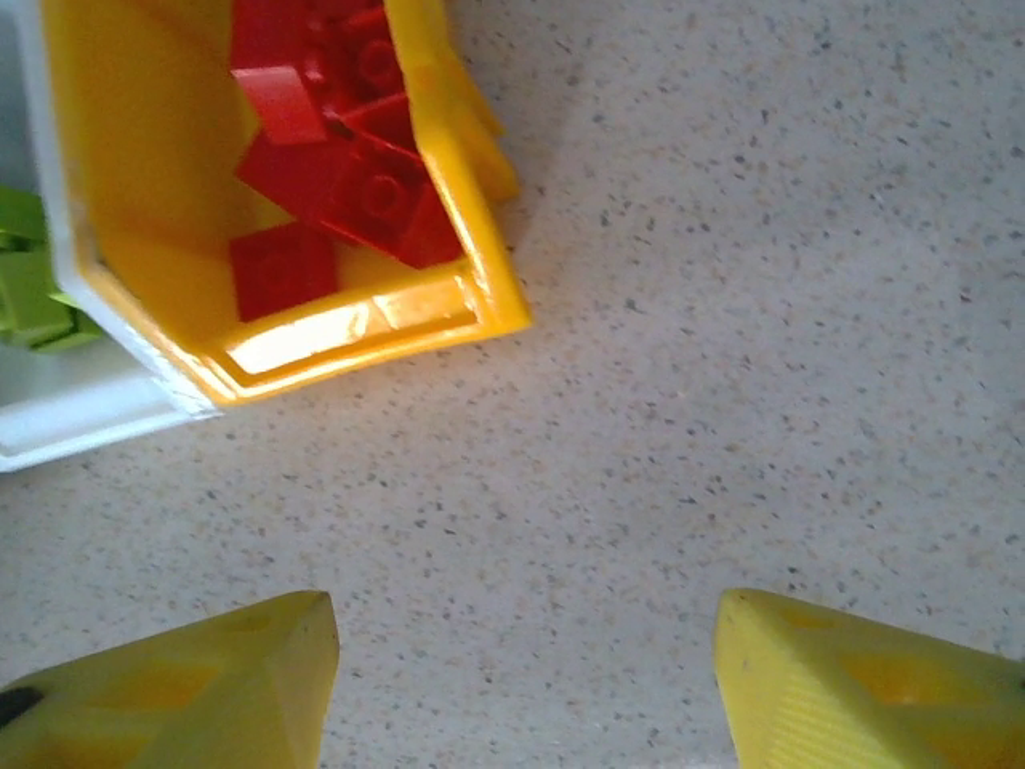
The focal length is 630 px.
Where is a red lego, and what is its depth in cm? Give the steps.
Location: (282, 265)
Edge pixels: (236, 281), (334, 253)
Span in the image = sqrt((334 - 236)**2 + (281 - 253)**2) = 102 px
Actual span ~ 3.7 cm
Distance = focal length * actual span / span in the image = 630 * 3.7 / 102 = 22.9 cm
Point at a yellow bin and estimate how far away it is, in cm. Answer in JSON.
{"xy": [154, 116], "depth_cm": 21.4}
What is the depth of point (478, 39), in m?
0.235
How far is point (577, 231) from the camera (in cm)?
22.1
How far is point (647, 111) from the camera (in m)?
0.215
